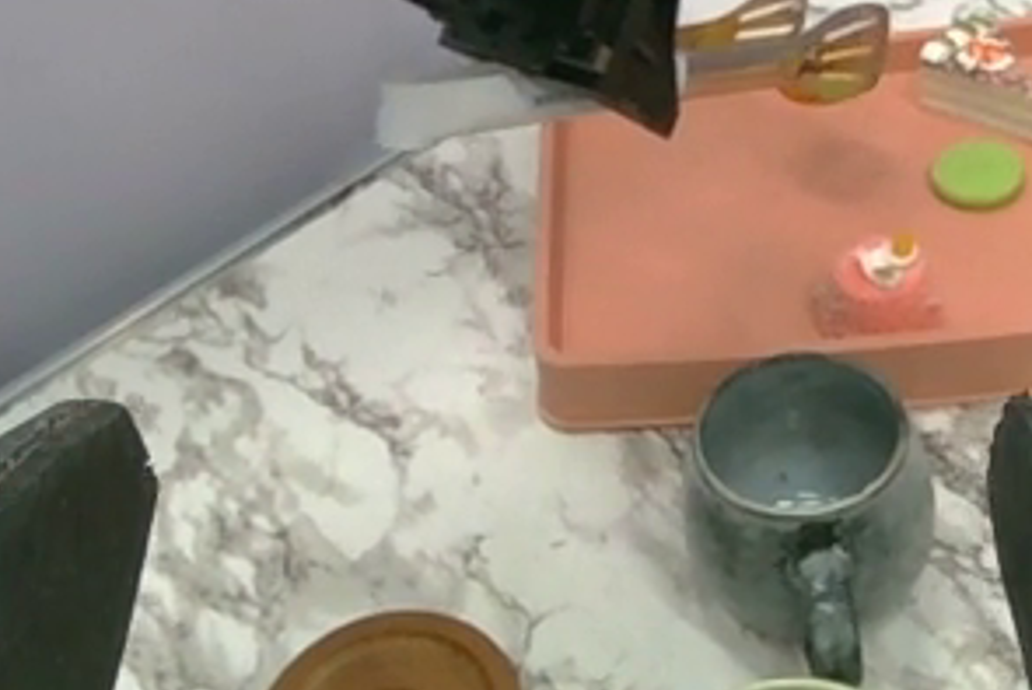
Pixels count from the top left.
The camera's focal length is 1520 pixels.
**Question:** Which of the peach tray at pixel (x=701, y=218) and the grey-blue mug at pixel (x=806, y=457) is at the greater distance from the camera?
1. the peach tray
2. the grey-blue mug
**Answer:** 1

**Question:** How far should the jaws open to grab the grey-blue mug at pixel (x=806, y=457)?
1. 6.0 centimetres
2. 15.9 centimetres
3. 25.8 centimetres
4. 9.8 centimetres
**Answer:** 4

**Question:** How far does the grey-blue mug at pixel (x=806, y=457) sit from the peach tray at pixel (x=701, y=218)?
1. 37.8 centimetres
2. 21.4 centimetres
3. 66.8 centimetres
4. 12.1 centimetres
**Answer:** 2

